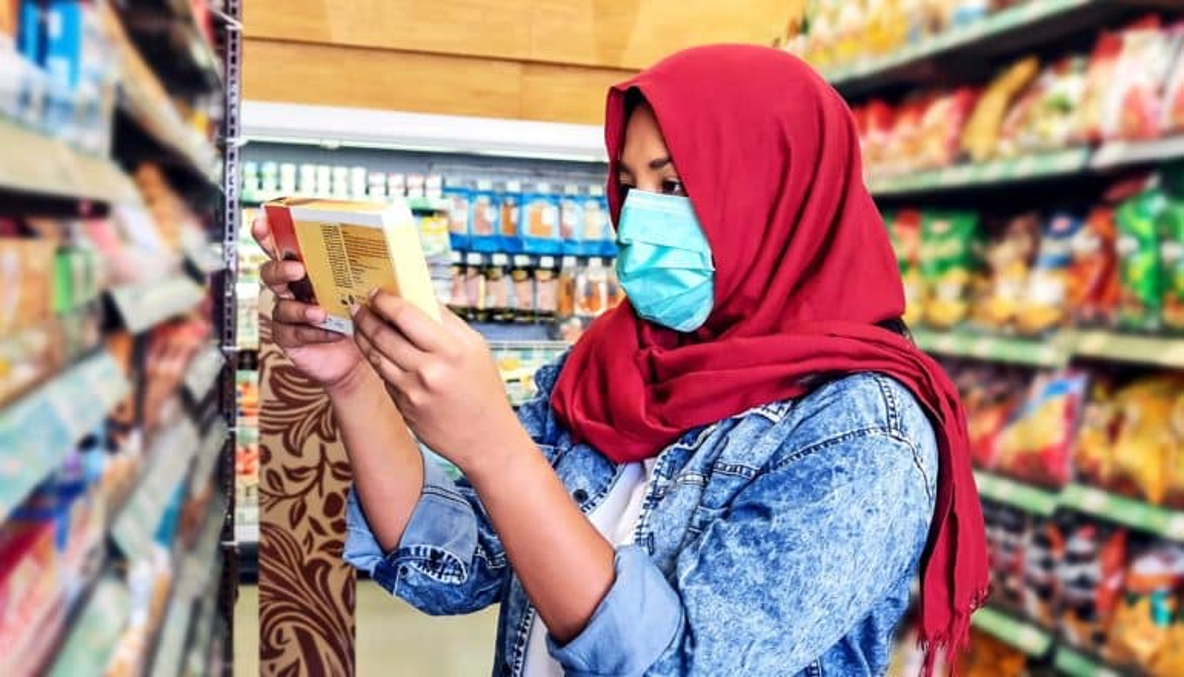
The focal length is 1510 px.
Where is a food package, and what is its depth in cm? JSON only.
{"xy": [1140, 260], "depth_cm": 236.4}
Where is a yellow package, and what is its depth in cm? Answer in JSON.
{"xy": [997, 108], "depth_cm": 269.4}
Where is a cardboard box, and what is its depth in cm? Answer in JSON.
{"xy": [352, 254], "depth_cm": 136.6}
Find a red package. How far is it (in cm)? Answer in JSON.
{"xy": [1140, 83], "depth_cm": 233.9}
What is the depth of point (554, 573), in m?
1.439
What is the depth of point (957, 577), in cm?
162.5
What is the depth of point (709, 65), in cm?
174.6
